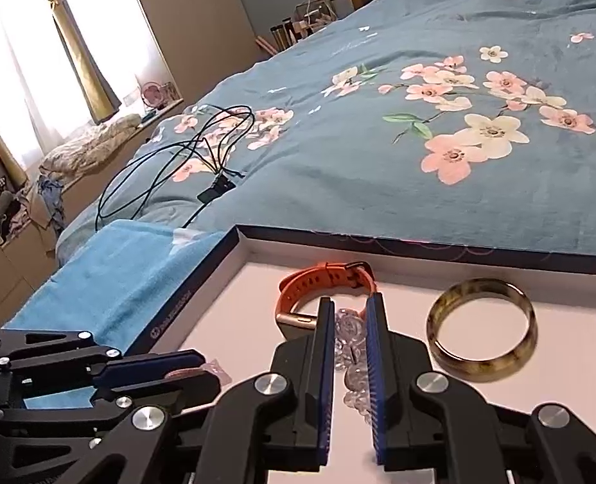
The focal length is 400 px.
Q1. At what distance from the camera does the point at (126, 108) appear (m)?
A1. From the lens, the point at (126, 108) is about 2.373 meters away.

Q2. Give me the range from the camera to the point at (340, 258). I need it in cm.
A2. Looking through the camera, the point at (340, 258) is about 27.6 centimeters away.

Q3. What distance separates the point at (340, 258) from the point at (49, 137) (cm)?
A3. A string stretched from the point at (340, 258) to the point at (49, 137) would measure 251.8 centimeters.

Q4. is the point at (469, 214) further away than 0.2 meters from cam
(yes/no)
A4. Yes.

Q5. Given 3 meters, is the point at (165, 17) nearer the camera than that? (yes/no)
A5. Yes.

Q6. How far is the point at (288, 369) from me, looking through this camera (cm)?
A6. Along the camera's viewing axis, the point at (288, 369) is 8.9 centimeters out.

